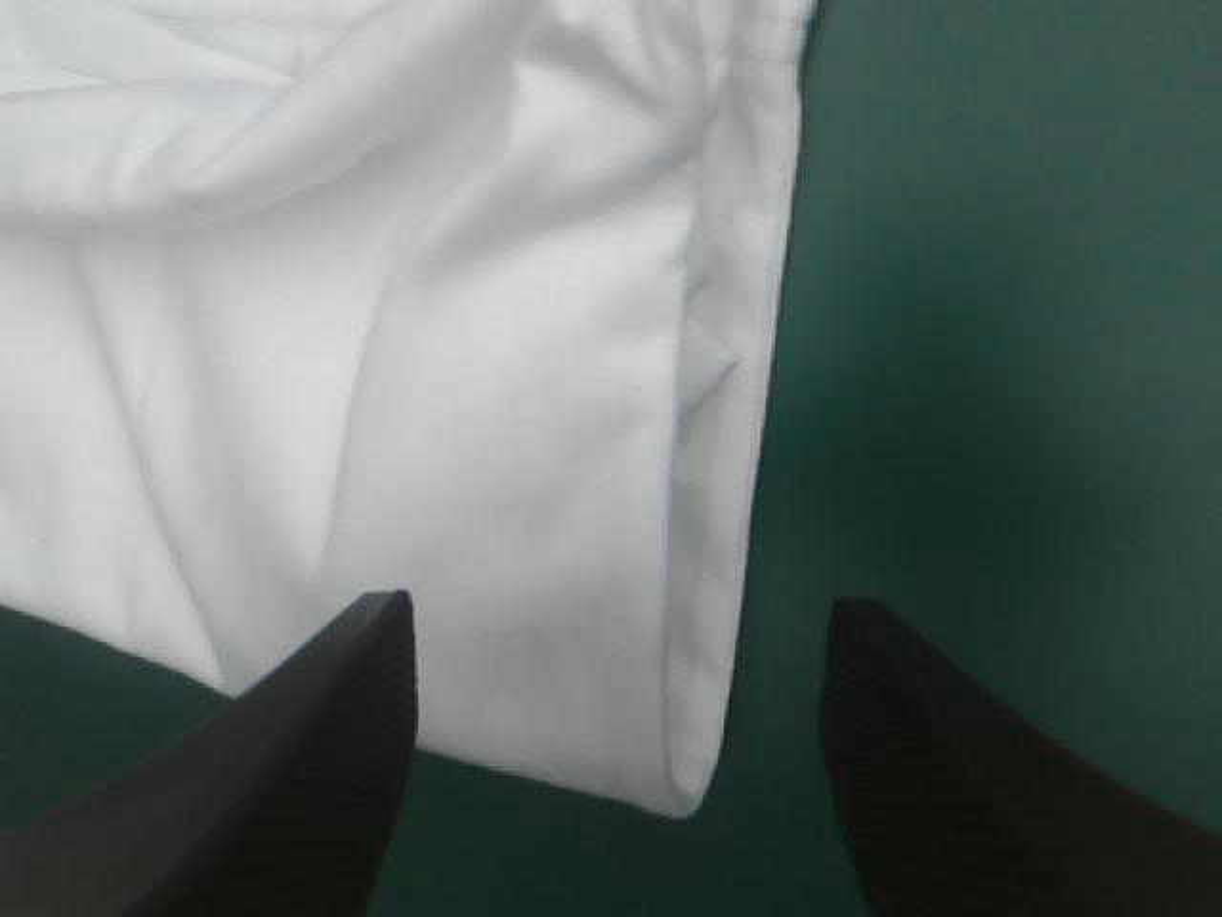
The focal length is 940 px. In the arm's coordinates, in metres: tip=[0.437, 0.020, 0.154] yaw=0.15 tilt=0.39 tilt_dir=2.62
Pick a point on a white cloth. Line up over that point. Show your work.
White cloth: pixel (264, 316)
Where the gripper would land: (723, 534)
Gap right in the image ≈ -0.098 m
Gap up in the image ≈ 0.041 m
Image right, in the arm's axes = (cos(yaw), sin(yaw)) = (cos(0.15), sin(0.15)) = (0.989, 0.149)
Image up, in the arm's axes = (-sin(yaw), cos(yaw)) = (-0.149, 0.989)
Move = gap right · image right + gap up · image up = -0.098 · (0.989, 0.149) + 0.041 · (-0.149, 0.989) = (-0.103, 0.026) m
Goal = tip + move = (0.437, 0.020) + (-0.103, 0.026) = (0.334, 0.046) m
Length of the move = √((-0.103)² + 0.026²) = 0.106 m
Lined up to begin with (within 0.02 m)? 0.106 ≥ 0.02, so no
